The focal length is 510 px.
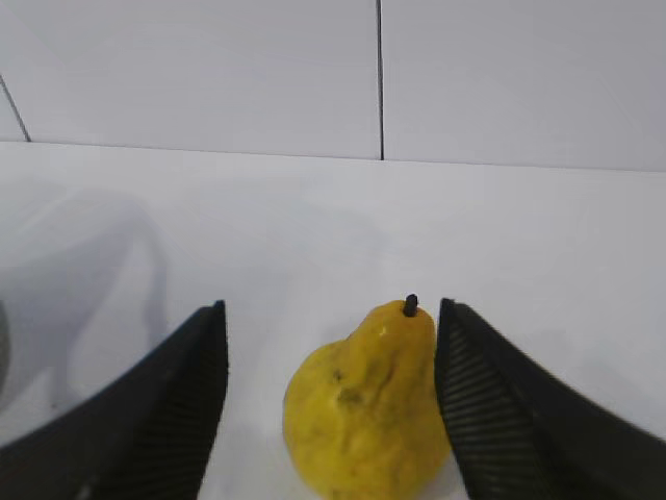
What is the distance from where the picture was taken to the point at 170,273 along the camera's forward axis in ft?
1.199

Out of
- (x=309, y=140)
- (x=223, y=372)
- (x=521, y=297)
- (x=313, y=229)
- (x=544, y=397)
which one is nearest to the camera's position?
(x=544, y=397)

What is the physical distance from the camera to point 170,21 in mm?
448

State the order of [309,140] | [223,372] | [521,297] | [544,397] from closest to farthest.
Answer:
[544,397]
[223,372]
[521,297]
[309,140]

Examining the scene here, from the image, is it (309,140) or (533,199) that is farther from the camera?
(309,140)

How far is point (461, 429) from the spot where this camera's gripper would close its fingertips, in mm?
35

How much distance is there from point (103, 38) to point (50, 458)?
19.46 inches

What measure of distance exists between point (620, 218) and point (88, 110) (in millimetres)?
502

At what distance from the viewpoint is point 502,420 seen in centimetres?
8.2

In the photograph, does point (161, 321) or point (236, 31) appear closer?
point (161, 321)

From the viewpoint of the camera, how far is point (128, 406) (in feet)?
0.251

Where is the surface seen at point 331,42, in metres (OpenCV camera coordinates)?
(-0.003, -0.155, 0.421)

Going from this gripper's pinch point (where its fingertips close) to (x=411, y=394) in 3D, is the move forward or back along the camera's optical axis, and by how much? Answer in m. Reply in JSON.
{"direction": "forward", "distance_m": 0.071}

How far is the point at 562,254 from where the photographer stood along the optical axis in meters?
0.343

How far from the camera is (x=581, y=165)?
427 mm

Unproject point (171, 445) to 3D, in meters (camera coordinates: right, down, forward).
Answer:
(-0.027, 0.035, 0.083)

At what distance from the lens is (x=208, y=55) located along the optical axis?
45.8 cm

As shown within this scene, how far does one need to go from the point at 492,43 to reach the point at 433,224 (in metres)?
0.142

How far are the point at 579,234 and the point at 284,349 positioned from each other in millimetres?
220

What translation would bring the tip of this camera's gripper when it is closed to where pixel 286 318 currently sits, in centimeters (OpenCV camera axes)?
(-2.9, 2.9, 19.7)

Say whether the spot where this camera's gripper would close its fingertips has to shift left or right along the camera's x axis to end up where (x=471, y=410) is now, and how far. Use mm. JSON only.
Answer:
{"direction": "right", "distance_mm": 27}

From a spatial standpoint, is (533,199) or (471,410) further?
(533,199)

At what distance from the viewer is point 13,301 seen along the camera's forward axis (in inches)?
13.99

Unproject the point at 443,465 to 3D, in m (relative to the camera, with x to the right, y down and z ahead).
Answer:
(0.049, 0.106, 0.232)

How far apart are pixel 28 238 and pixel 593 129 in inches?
18.22

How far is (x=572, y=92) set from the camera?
39.2 centimetres

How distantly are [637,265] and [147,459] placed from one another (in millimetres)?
338
